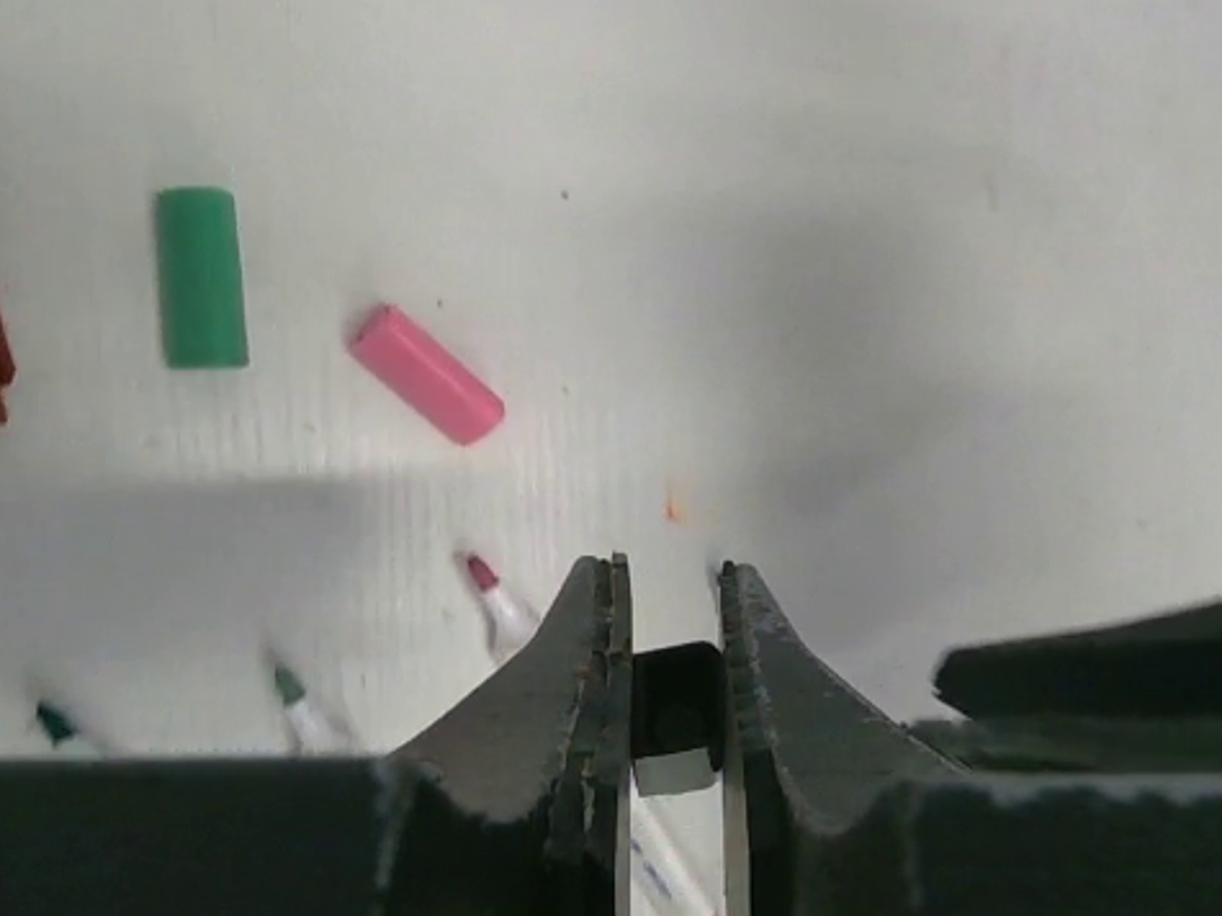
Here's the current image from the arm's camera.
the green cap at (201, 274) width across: 1.3 centimetres
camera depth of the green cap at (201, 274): 17.0 centimetres
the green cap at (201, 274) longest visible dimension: 3.0 centimetres
